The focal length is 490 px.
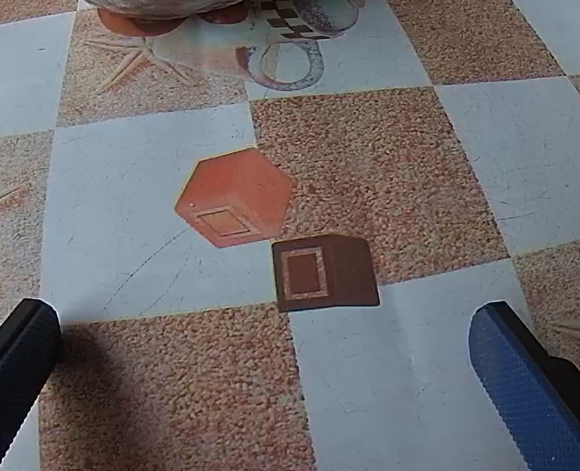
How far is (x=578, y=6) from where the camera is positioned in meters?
0.183

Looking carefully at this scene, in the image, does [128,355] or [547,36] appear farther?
[547,36]

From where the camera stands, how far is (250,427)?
10.7cm

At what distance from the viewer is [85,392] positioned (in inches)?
4.22

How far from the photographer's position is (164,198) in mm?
134

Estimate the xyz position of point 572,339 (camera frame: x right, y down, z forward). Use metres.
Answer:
(0.077, 0.031, 0.118)

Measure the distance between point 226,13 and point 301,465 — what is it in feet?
0.511

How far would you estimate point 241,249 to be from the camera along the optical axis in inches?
5.03

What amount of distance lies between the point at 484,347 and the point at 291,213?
0.202 ft

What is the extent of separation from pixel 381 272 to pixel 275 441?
5.1 centimetres

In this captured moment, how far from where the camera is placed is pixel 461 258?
0.129 metres

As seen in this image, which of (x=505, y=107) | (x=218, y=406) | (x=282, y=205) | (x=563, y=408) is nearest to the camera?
(x=563, y=408)

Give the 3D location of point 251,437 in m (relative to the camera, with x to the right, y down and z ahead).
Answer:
(-0.008, 0.046, 0.106)

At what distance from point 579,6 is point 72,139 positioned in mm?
223

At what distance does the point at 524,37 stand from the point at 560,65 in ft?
0.064

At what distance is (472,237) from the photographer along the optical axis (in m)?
0.132

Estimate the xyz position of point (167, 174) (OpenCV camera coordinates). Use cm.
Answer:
(-3.5, -1.7, 13.8)

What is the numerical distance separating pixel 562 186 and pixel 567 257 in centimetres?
2.5

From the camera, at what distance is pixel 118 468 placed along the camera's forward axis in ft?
0.327

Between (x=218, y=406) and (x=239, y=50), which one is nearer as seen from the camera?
(x=218, y=406)

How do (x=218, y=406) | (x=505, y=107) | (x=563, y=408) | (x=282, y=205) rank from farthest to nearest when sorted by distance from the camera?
(x=505, y=107)
(x=282, y=205)
(x=218, y=406)
(x=563, y=408)

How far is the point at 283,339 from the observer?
4.62 inches

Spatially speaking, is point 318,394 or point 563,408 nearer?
point 563,408
